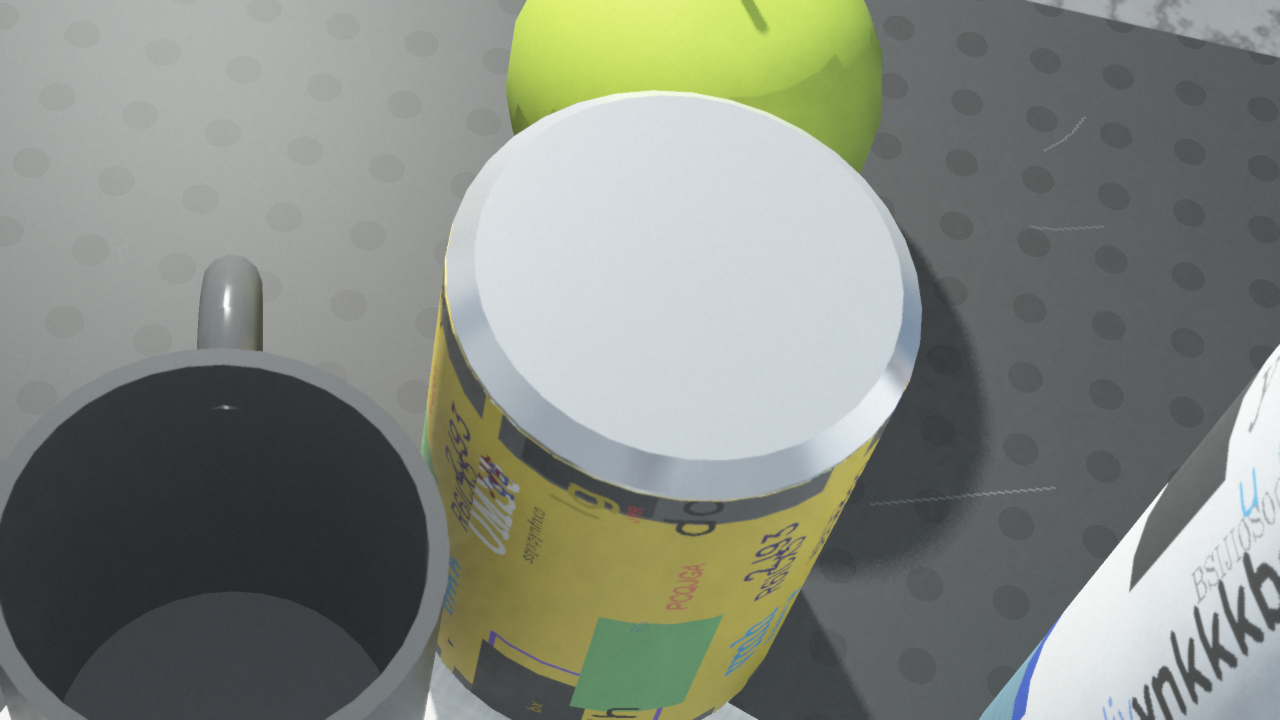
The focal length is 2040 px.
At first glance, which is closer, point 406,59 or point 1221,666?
point 1221,666

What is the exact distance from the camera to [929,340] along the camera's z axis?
1.456 feet

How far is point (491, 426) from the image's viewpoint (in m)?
0.303

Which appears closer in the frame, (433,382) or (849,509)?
(433,382)

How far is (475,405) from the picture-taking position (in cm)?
30.5

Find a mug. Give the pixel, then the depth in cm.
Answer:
(219, 540), 36.6 cm

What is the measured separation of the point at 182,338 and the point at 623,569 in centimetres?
14.0

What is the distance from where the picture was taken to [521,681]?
1.192 ft

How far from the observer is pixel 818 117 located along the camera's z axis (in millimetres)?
395

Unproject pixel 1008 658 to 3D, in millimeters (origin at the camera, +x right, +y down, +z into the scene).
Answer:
(74, 60, 407)

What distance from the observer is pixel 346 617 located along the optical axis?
37.9cm

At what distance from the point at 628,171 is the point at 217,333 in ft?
0.235

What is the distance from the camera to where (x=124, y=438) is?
323 millimetres

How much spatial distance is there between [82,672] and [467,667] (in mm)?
70

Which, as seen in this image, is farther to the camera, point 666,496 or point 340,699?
point 340,699

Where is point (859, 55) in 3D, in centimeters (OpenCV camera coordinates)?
(4.3, -6.0, 40.3)

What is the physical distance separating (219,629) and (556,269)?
119 millimetres

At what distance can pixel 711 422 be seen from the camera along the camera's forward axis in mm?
296
